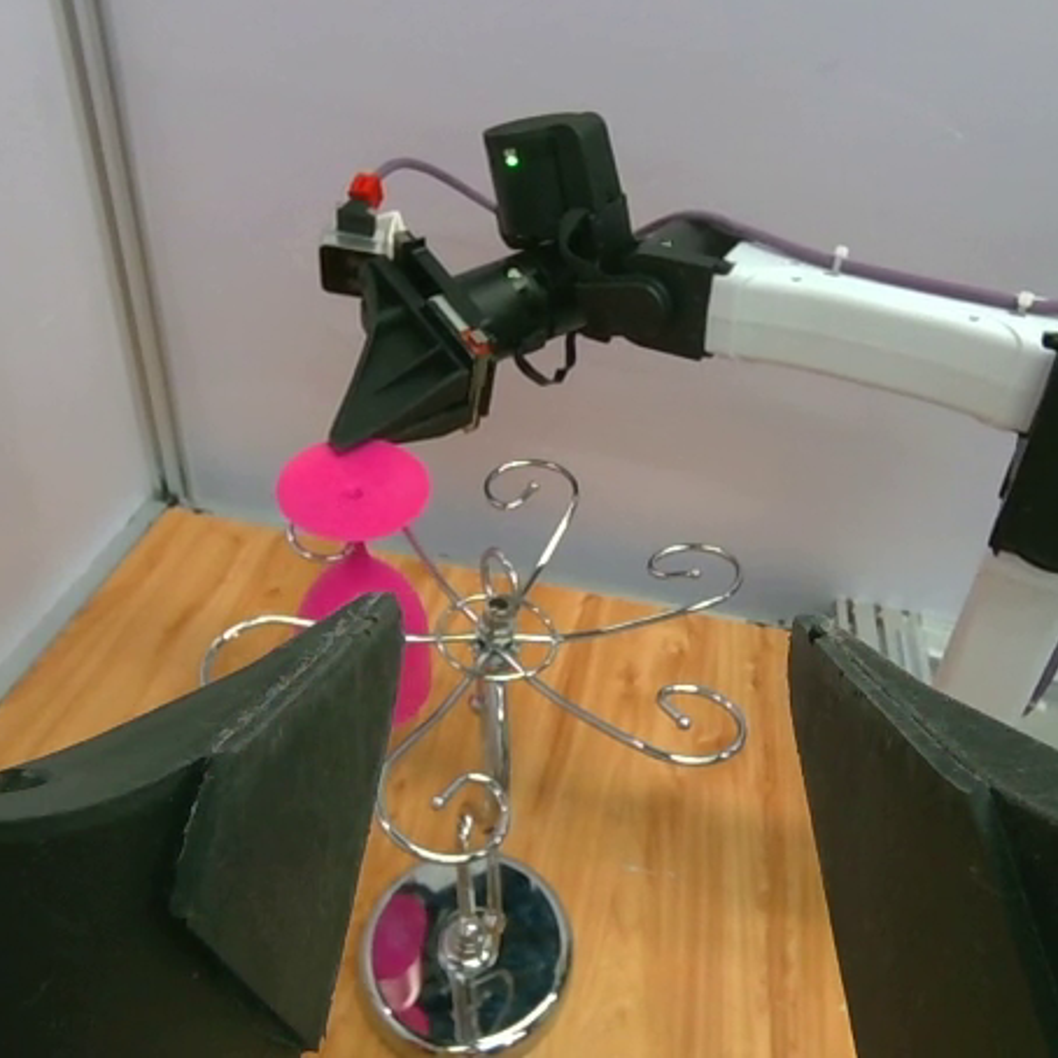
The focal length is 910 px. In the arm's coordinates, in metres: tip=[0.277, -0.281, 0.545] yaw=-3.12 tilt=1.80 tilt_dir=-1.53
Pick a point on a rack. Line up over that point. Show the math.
Rack: at (497, 639)
Spot straight below the gripper: below the picture
Offset right in the picture ≈ -0.028 m
Offset up in the picture ≈ 0.196 m
Picture right, in the arm's axes = (cos(yaw), sin(yaw)) = (cos(-3.12), sin(-3.12)) = (-1.000, -0.022)
Picture up, in the arm's axes = (-sin(yaw), cos(yaw)) = (0.022, -1.000)
Move = offset right × picture right + offset up × picture up = -0.028 × (-1.000, -0.022) + 0.196 × (0.022, -1.000) = (0.032, -0.195) m
Goal = tip + move = (0.277, -0.281) + (0.032, -0.195) = (0.309, -0.476) m
Length of the move = √(0.032² + (-0.195)²) = 0.198 m
Already lined up (within 0.02 m)? 0.198 ≥ 0.02, so no
